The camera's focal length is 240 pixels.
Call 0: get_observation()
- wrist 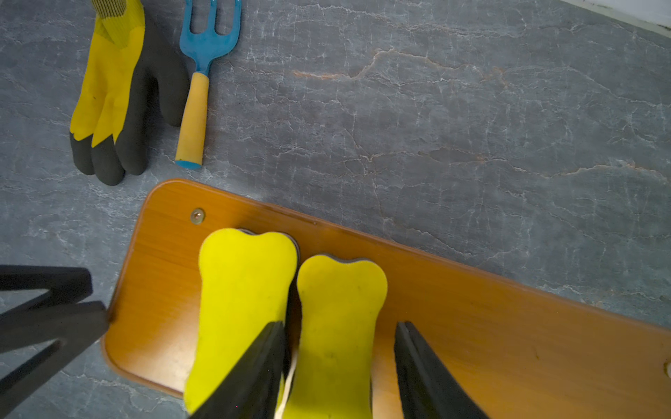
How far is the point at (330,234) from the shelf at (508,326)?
9.3 cm
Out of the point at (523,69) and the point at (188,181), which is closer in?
the point at (188,181)
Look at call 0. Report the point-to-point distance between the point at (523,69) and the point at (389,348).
32.6 cm
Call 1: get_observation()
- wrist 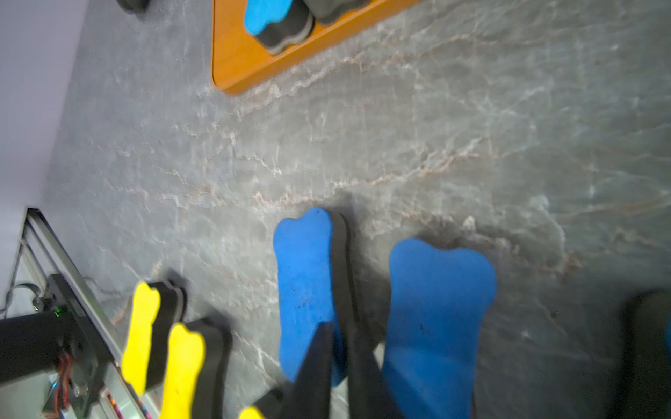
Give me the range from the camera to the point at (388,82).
12.3 cm
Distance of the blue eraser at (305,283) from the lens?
10.4 cm
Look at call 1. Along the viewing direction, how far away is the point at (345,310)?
9.9 cm
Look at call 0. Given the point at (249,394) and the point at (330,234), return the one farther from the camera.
the point at (330,234)
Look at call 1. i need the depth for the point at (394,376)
7.9 cm
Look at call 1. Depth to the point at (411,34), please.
12.0 cm
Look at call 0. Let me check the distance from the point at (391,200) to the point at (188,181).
19.7 cm
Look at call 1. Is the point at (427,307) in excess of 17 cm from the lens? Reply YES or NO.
NO
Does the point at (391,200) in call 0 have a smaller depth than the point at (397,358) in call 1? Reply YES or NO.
NO
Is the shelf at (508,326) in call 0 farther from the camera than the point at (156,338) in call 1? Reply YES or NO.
NO
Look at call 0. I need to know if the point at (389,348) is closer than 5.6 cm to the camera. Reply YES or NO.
NO
